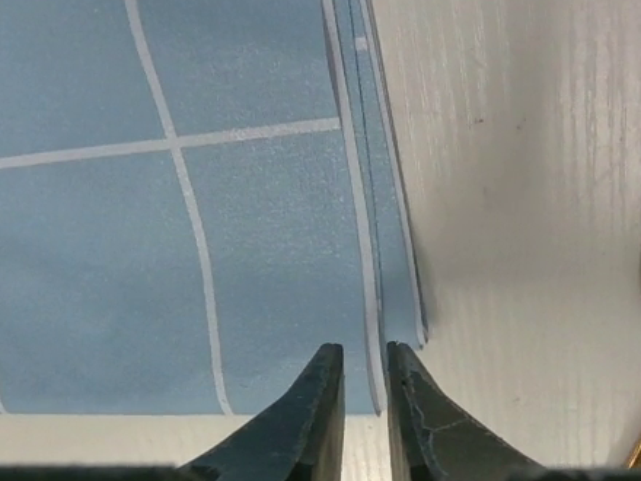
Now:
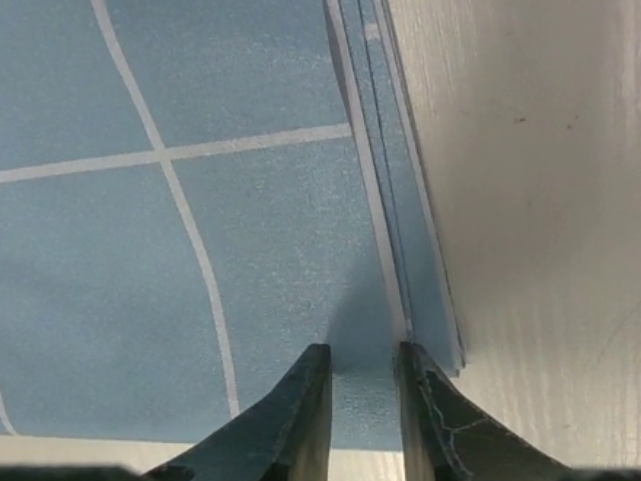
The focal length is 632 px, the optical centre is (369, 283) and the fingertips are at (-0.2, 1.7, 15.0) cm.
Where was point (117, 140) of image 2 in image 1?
[133, 129]
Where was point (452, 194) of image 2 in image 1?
[421, 185]
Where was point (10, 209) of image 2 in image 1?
[26, 191]
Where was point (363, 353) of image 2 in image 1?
[338, 329]
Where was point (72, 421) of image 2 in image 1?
[61, 398]
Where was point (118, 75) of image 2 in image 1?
[142, 70]
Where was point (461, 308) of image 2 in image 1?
[426, 287]
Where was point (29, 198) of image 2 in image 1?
[45, 181]
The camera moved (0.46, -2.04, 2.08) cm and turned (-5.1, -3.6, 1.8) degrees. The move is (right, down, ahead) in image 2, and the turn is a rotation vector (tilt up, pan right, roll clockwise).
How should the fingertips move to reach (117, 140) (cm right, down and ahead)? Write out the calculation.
In image 1: (133, 129)
Lens distortion: small
With the camera's turn undone = (133, 129) rotated by (5.1, 3.6, -1.8) degrees = (166, 79)
Disparity in y = 79 − 140 = -61 px
Pixels from centre = 79 − 283 = -204 px
Depth = (focal length × move down − pixels from centre × move ahead) ÷ disparity = (632 × (-2.04) − (-204) × 2.08) ÷ (-61) = (-1289.28 − (-424.32)) ÷ (-61) = -864.96 ÷ (-61) = 14.2 cm
Right of the camera = (x − centre x) × depth ÷ focal length = (117 − 369) × 14.2 ÷ 632 = -5.7 cm
Down from the camera = (y − centre y) × depth ÷ focal length = (140 − 283) × 14.2 ÷ 632 = -3.2 cm
Offset = (right, down, depth) − fingertips = (-5.7, -3.2, 14.2) − (-0.2, 1.7, 15.0) = (-5.5, -4.9, -0.8) cm
Would closing now pinch that exact spot? no
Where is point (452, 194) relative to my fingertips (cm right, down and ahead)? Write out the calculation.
In image 1: (421, 185)
Lens distortion: small
With the camera's turn undone = (421, 185) rotated by (5.1, 3.6, -1.8) degrees = (458, 123)
Disparity in y = 123 − 194 = -71 px
Pixels from centre = 123 − 283 = -160 px
Depth = (focal length × move down − pixels from centre × move ahead) ÷ disparity = (632 × (-2.04) − (-160) × 2.08) ÷ (-71) = (-1289.28 − (-332.8)) ÷ (-71) = -956.48 ÷ (-71) = 13.5 cm
Right of the camera = (x − centre x) × depth ÷ focal length = (452 − 369) × 13.5 ÷ 632 = 1.8 cm
Down from the camera = (y − centre y) × depth ÷ focal length = (194 − 283) × 13.5 ÷ 632 = -1.9 cm
Offset = (right, down, depth) − fingertips = (1.8, -1.9, 13.5) − (-0.2, 1.7, 15.0) = (2.0, -3.6, -1.5) cm
Would closing now pinch that exact spot? no
